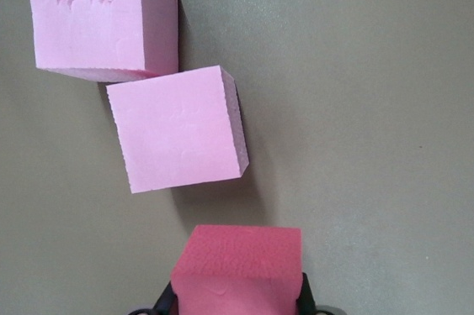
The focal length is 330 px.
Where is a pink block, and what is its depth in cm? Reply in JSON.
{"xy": [104, 27], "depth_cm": 16.7}
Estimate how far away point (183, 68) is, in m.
0.226
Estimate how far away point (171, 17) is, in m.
0.207
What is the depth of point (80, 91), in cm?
23.3
